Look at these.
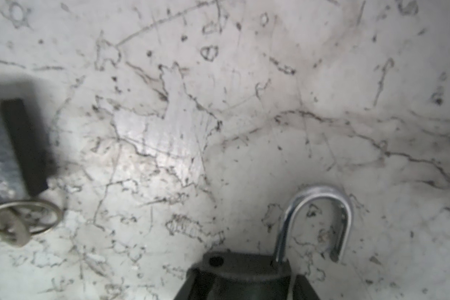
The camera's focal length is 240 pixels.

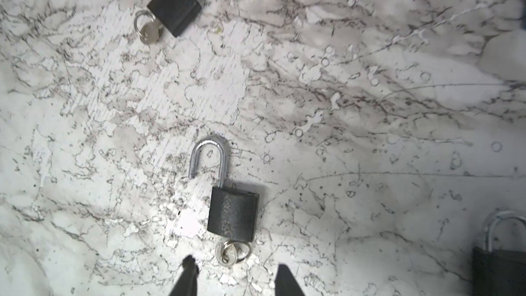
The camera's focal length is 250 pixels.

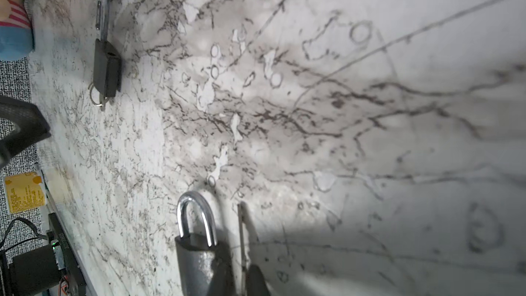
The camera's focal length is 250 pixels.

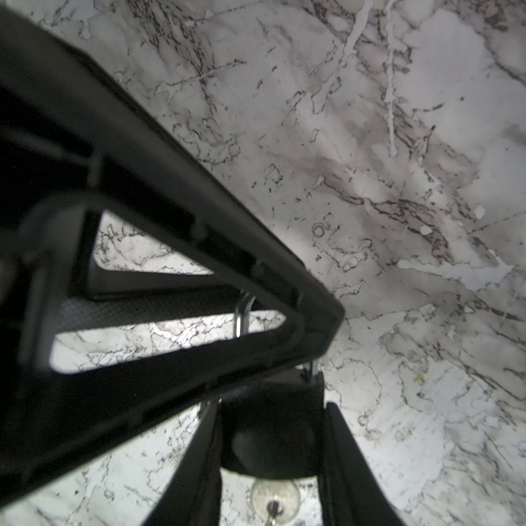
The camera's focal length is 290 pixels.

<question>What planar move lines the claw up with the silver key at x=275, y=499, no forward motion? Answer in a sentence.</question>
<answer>Before approaching the silver key at x=275, y=499, the arm must first move 0.0 centimeters right and 1.4 centimeters down.</answer>
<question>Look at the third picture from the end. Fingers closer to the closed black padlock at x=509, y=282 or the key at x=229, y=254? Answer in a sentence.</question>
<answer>When the key at x=229, y=254 and the closed black padlock at x=509, y=282 are compared by distance to the fingertips, the closer is the key.</answer>
